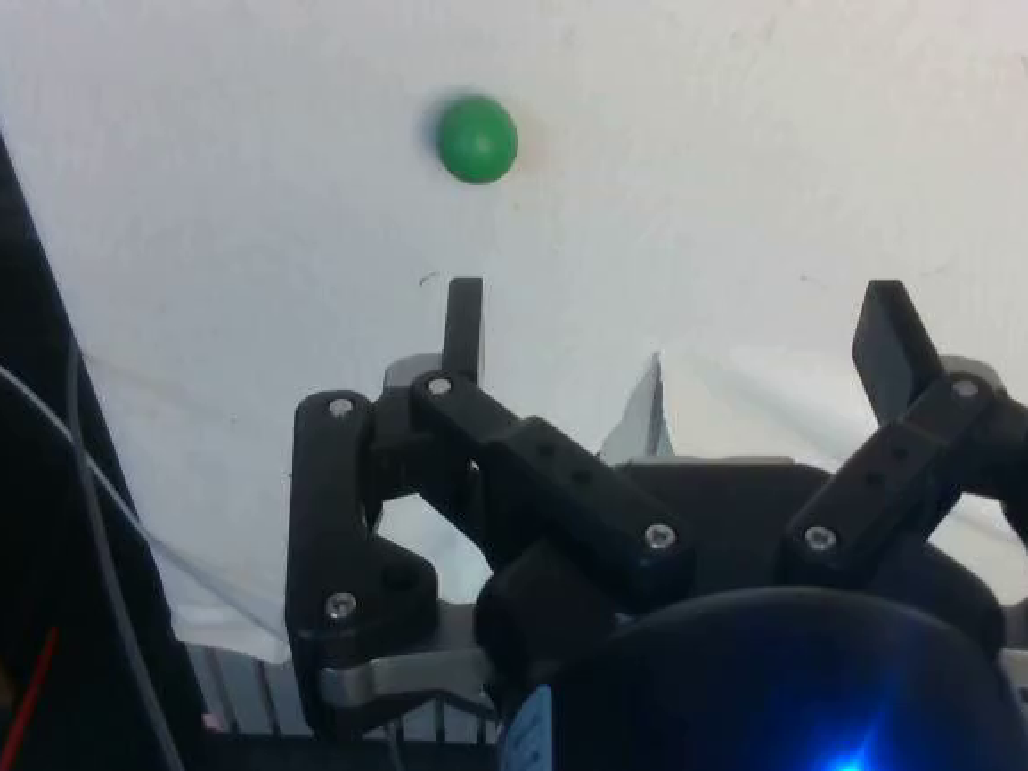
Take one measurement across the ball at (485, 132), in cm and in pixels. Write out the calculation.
Actual size ≈ 4.2 cm
Endpoints: (438, 154), (514, 119)
Apparent size = √((514 − 438)² + (154 − 119)²) = 84 px
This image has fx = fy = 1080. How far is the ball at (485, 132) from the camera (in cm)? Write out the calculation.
Depth = focal length × actual size ÷ apparent size = 1080 × 4.2 ÷ 84 = 54.0 cm
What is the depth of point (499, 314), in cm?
67.2
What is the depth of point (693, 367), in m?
0.698
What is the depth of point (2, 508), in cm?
92.7
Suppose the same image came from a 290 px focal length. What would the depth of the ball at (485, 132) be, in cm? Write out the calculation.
Depth = focal length × actual size ÷ apparent size = 290 × 4.2 ÷ 84 = 14.5 cm
